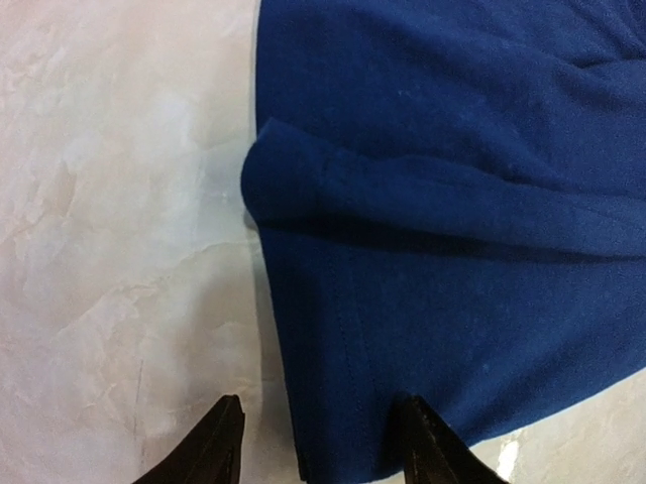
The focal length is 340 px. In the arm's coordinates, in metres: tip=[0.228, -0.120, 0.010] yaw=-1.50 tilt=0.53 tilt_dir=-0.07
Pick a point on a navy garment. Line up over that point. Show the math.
Navy garment: at (445, 170)
Where the gripper would land: (320, 408)
Error right in the picture ≈ 0.040 m
Error up in the picture ≈ 0.074 m
Picture right, in the arm's axes = (cos(yaw), sin(yaw)) = (cos(-1.50), sin(-1.50)) = (0.071, -0.997)
Picture up, in the arm's axes = (-sin(yaw), cos(yaw)) = (0.997, 0.071)
Move = error right × picture right + error up × picture up = 0.040 × (0.071, -0.997) + 0.074 × (0.997, 0.071) = (0.077, -0.035) m
Target = tip + move = (0.228, -0.120) + (0.077, -0.035) = (0.305, -0.155) m
Length of the move = √(0.077² + (-0.035)²) = 0.085 m
Lined up to begin with (within 0.02 m)? 0.085 ≥ 0.02, so no
